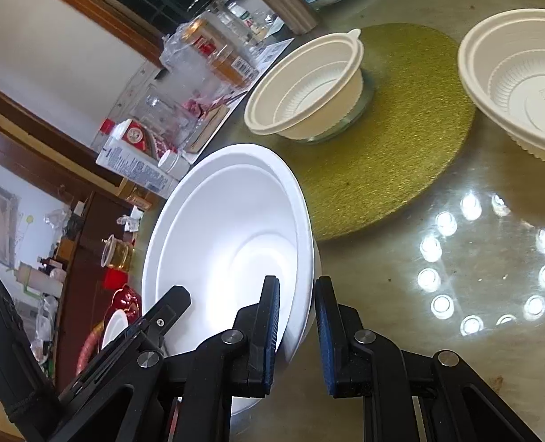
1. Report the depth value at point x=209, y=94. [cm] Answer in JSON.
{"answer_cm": 53.4}
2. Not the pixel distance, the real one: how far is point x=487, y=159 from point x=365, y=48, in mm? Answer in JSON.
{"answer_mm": 223}
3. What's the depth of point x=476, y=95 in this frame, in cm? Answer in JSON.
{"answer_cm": 10.6}
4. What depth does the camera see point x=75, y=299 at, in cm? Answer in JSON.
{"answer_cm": 99.2}
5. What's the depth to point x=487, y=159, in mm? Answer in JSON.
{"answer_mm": 159}
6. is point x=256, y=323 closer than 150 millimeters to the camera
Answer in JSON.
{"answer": true}
